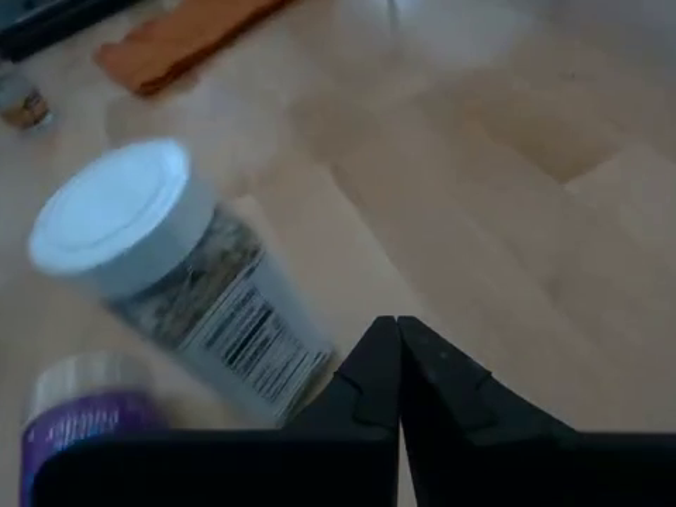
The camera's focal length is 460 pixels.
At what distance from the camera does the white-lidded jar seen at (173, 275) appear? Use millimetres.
about 116 millimetres
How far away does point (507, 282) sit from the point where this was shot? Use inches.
about 7.5 inches
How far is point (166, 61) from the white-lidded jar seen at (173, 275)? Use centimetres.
about 35.5 centimetres
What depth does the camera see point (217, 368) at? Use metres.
about 0.139 metres
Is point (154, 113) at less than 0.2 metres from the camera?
no
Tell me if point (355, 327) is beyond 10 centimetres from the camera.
yes
